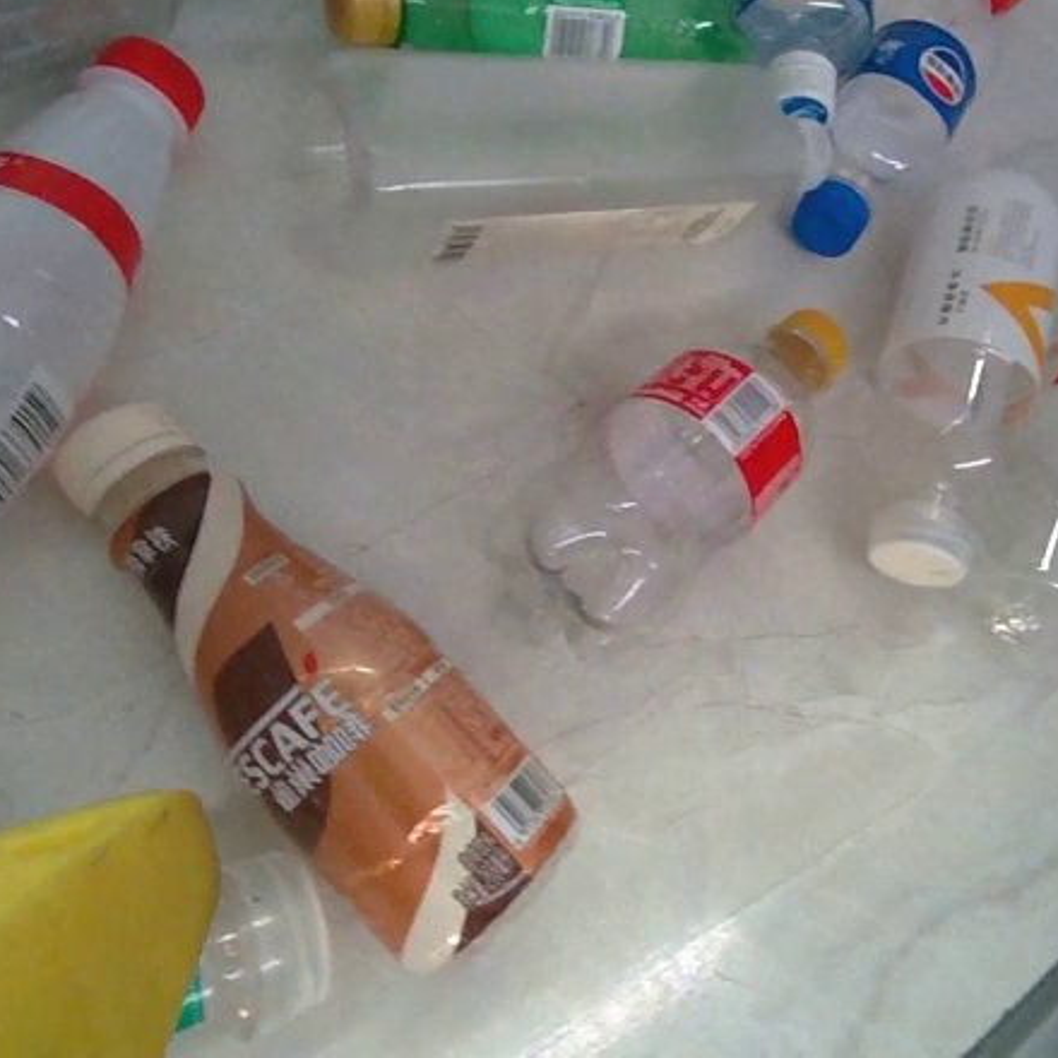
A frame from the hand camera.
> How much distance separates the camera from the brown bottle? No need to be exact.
22 centimeters
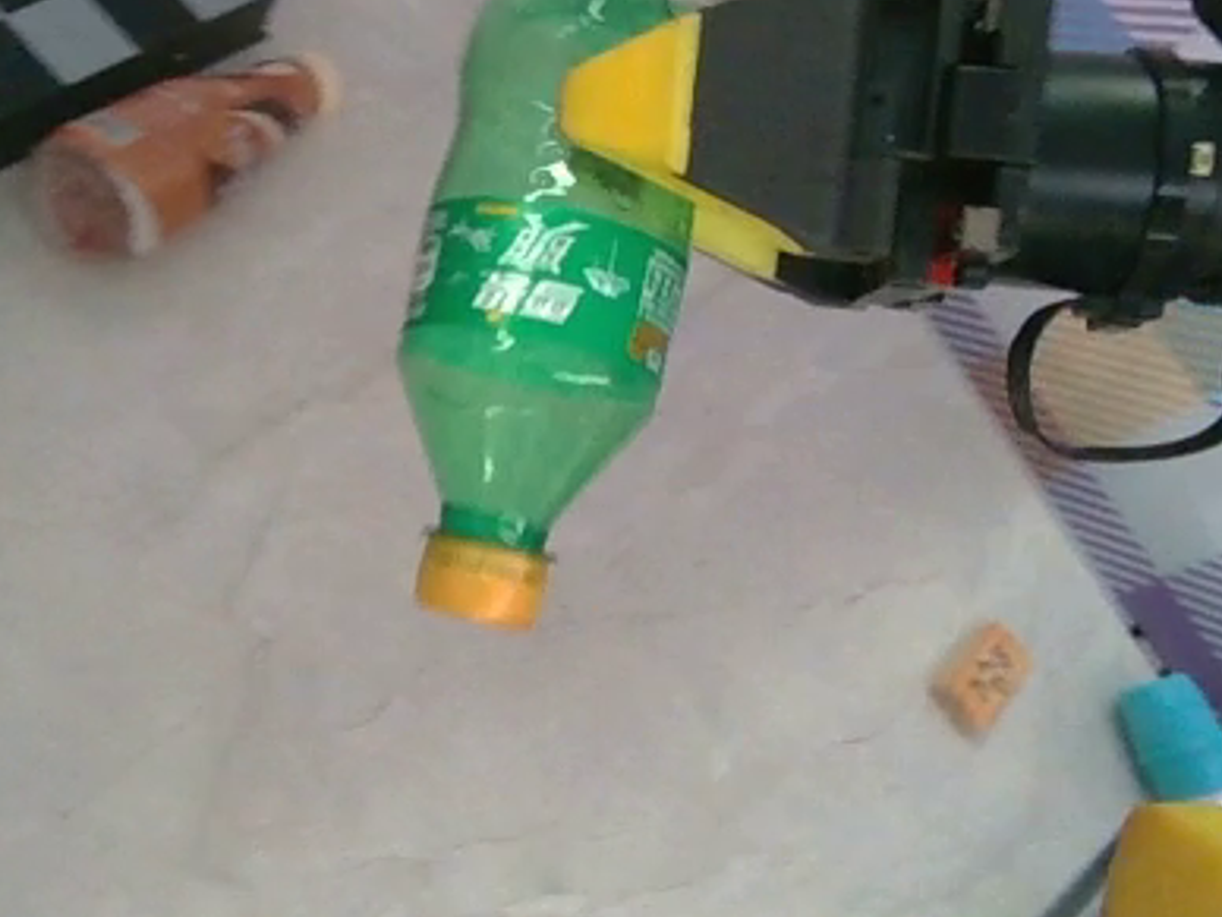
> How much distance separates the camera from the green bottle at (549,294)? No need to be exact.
28 centimeters
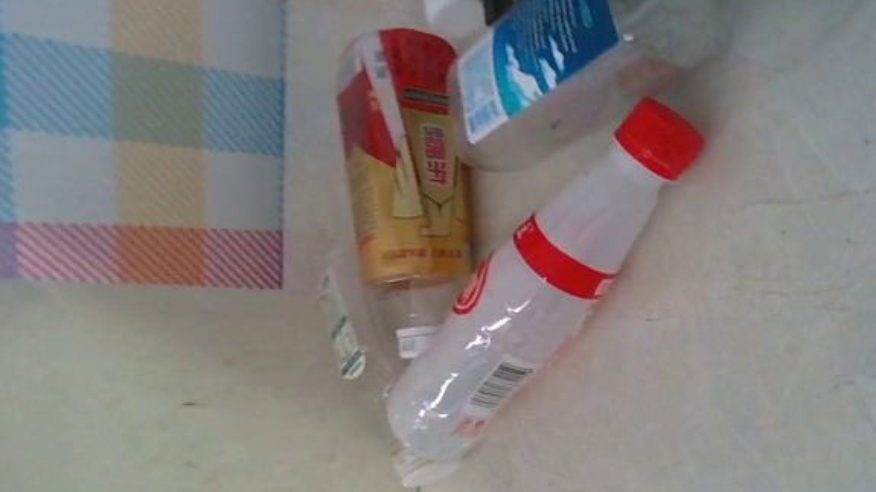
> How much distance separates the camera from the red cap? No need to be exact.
22 centimeters
